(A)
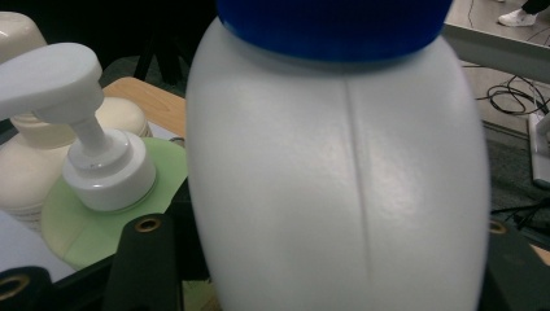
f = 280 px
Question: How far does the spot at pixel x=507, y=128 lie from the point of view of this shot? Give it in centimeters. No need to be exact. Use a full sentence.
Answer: Along the camera's viewing axis, the spot at pixel x=507, y=128 is 141 centimeters out.

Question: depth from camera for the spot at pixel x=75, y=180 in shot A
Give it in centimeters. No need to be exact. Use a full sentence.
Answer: The depth at the spot at pixel x=75, y=180 in shot A is 12 centimeters.

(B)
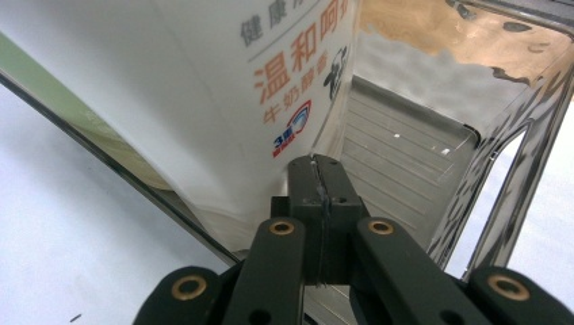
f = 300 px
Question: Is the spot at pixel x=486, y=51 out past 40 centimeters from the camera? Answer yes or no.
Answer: no

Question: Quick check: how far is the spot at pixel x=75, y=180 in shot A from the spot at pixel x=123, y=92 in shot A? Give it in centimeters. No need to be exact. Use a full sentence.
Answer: From the spot at pixel x=75, y=180 in shot A to the spot at pixel x=123, y=92 in shot A it is 45 centimeters.

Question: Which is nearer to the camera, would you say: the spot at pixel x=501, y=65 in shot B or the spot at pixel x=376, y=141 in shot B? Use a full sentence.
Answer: Between the spot at pixel x=376, y=141 in shot B and the spot at pixel x=501, y=65 in shot B, the nearer to the camera turns out to be the spot at pixel x=501, y=65 in shot B.

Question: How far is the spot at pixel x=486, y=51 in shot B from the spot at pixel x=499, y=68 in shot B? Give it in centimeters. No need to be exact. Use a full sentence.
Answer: In the real scene, the spot at pixel x=486, y=51 in shot B and the spot at pixel x=499, y=68 in shot B are separated by 1 centimeter, point to point.

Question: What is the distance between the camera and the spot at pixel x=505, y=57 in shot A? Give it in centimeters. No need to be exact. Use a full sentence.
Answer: From the lens, the spot at pixel x=505, y=57 in shot A is about 132 centimeters away.

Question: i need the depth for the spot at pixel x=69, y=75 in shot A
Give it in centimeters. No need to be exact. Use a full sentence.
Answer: The camera is separated from the spot at pixel x=69, y=75 in shot A by 9 centimeters.

